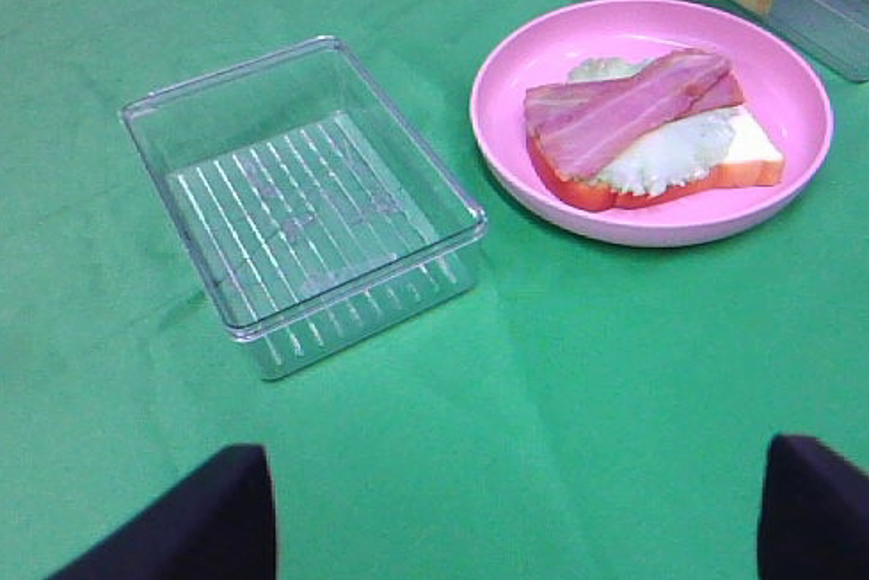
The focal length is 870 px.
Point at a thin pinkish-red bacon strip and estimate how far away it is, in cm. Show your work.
Location: (581, 123)
Opposite edges: (530, 141), (738, 86)
Size in pixels = sqrt((738 - 530)^2 + (141 - 86)^2) = 215 px
Actual size: about 12.9 cm
Depth = focal length * actual size / size in pixels = 870 * 12.9 / 215 = 52.2 cm
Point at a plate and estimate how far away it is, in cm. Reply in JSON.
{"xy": [633, 29], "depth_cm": 58.6}
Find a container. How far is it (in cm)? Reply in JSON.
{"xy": [326, 225], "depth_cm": 49.8}
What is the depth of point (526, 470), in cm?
39.6
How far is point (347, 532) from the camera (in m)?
0.377
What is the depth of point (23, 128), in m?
0.557
